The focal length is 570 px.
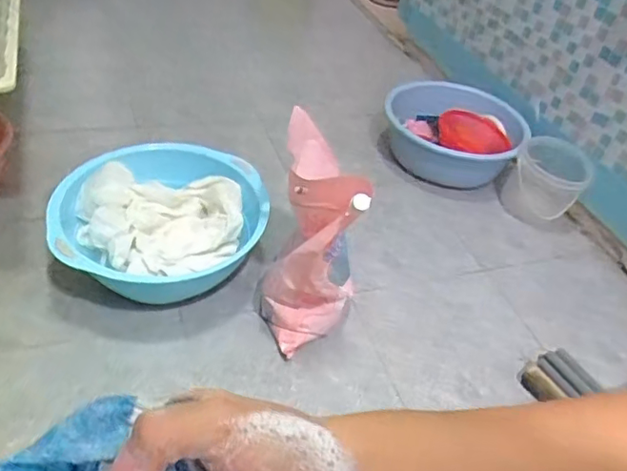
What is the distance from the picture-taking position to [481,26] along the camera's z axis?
5.341 ft

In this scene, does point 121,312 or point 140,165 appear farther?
point 140,165

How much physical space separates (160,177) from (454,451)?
0.945 m

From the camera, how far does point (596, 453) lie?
25.4 cm

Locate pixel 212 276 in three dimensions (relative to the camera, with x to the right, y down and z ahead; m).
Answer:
(-0.161, 0.064, 0.899)

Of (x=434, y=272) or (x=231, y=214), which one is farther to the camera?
(x=434, y=272)

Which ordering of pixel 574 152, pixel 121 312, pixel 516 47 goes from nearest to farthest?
pixel 121 312, pixel 574 152, pixel 516 47

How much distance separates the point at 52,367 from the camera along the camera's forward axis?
33.37 inches

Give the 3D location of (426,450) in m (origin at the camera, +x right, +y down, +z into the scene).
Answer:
(0.051, 0.098, 0.258)

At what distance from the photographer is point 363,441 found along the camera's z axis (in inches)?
10.18

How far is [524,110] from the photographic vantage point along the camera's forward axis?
1.470 m

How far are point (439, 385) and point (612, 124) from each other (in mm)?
685

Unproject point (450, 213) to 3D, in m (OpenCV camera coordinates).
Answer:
(0.310, -0.051, 1.283)

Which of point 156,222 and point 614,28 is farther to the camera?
point 614,28

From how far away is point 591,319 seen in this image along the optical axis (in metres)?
1.091

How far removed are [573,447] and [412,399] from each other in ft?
2.223

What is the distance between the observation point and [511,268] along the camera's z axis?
1161 millimetres

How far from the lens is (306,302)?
2.947ft

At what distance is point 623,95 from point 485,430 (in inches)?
43.83

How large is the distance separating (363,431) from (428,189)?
1137 millimetres

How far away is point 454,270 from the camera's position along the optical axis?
3.710 ft

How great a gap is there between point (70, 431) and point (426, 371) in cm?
78.8

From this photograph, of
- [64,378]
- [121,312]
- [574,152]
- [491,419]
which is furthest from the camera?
[574,152]
